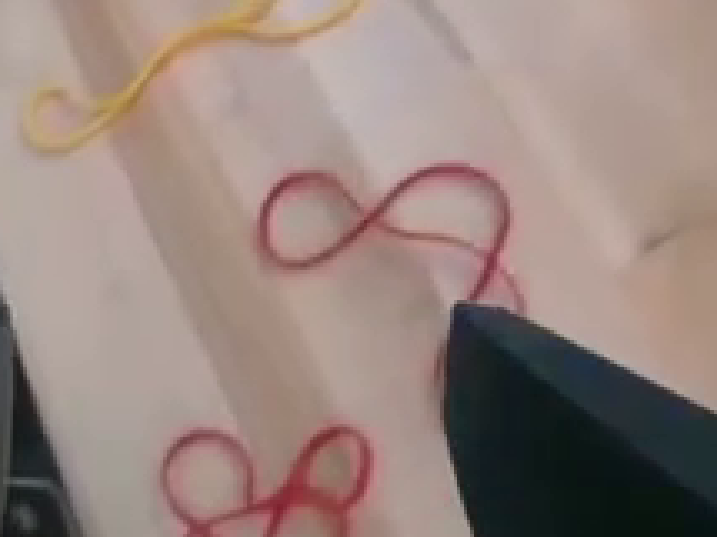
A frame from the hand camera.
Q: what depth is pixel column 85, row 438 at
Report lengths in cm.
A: 36.2 centimeters.
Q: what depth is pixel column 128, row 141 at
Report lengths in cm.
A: 38.9 centimeters.
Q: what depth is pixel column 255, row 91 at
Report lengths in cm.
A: 37.9 centimeters.
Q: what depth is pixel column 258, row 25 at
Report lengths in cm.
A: 38.7 centimeters.
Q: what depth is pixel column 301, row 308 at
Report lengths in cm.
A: 35.3 centimeters.
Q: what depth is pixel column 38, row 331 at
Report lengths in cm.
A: 37.8 centimeters.
